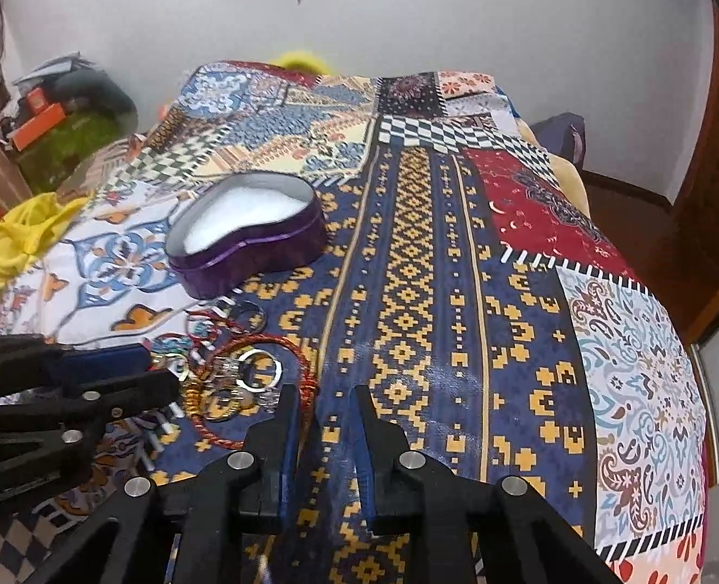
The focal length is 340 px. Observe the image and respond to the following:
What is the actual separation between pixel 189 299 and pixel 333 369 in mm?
110

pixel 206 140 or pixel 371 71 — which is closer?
pixel 206 140

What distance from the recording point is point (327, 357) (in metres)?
0.15

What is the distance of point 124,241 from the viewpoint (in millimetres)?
220

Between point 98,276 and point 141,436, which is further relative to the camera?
point 98,276

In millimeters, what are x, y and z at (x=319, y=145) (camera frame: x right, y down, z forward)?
(-36, -143, 302)

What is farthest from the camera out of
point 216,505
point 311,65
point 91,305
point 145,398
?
point 311,65

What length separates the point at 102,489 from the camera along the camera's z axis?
0.319 feet

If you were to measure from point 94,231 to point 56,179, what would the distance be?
158.7cm

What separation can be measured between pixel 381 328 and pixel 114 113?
1.91m

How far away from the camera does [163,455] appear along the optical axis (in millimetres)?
115

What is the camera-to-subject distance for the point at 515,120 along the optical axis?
548mm

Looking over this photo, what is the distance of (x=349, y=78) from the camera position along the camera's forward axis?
27.42 inches

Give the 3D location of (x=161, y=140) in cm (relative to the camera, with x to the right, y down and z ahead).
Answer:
(-32.5, -26.7, 45.6)

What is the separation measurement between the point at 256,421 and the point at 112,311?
0.410 ft

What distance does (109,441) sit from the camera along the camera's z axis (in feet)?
0.38

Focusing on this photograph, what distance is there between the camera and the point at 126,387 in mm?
115

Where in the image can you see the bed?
(493, 308)
